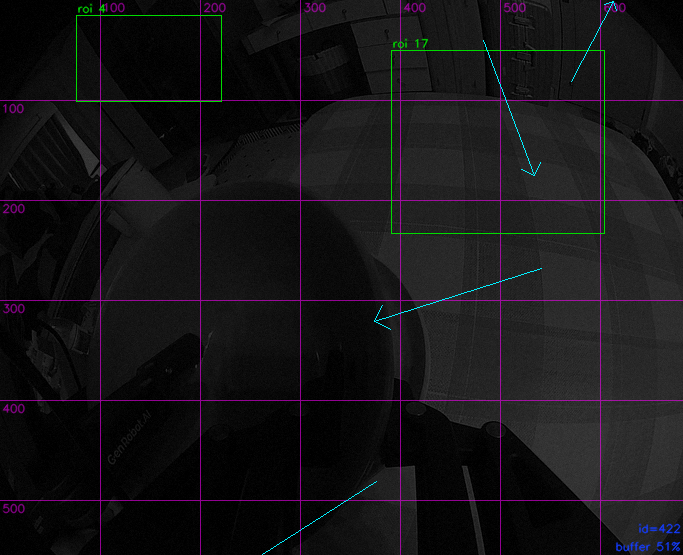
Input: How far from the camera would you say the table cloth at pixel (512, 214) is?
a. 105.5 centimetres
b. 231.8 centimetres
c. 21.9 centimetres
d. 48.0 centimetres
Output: c.
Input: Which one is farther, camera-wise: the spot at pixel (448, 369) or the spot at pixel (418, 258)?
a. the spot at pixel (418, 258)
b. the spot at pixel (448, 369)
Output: a.
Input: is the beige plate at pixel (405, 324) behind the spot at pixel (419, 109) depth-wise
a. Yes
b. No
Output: b.
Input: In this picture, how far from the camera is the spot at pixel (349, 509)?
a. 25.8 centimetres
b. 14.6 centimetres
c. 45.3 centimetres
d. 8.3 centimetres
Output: b.
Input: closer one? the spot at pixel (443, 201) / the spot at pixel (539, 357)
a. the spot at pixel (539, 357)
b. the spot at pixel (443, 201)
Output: a.
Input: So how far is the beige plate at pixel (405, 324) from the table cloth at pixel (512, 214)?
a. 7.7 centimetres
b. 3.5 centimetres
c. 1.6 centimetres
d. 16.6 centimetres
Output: d.
